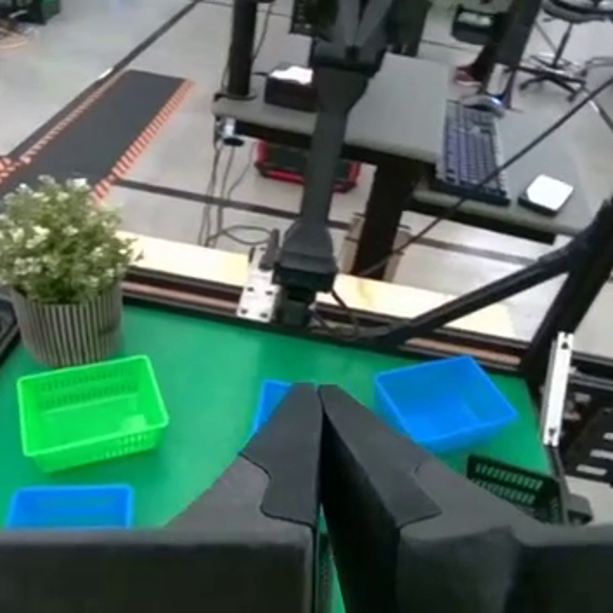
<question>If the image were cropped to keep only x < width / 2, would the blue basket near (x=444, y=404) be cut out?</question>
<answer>Yes</answer>
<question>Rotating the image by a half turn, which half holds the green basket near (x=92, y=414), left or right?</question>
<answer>Right</answer>
